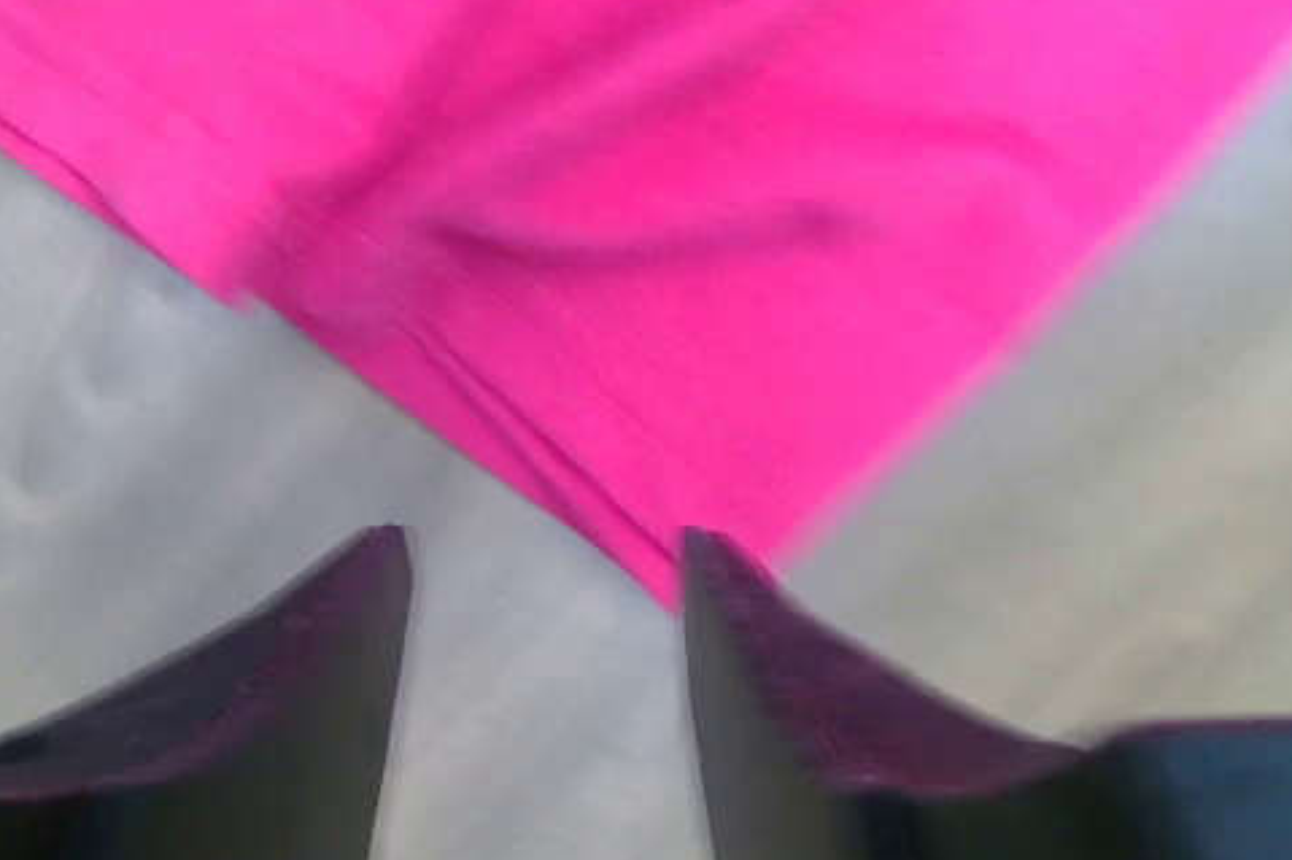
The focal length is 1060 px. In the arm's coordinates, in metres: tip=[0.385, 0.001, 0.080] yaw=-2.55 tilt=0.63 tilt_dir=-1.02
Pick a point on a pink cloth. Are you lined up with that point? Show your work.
Pink cloth: pixel (664, 114)
Where the gripper would land if it went straight down: (547, 435)
Gap right in the picture ≈ 0.022 m
Gap up in the picture ≈ 0.060 m
Picture right, in the arm's axes = (cos(yaw), sin(yaw)) = (cos(-2.55), sin(-2.55)) = (-0.830, -0.558)
Picture up, in the arm's axes = (-sin(yaw), cos(yaw)) = (0.558, -0.830)
Move = gap right × picture right + gap up × picture up = 0.022 × (-0.830, -0.558) + 0.060 × (0.558, -0.830) = (0.015, -0.062) m
Target = tip + move = (0.385, 0.001) + (0.015, -0.062) = (0.400, -0.061) m
Length of the move = √(0.015² + (-0.062)²) = 0.064 m
Lined up (within 0.02 m)? 0.064 ≥ 0.02, so no
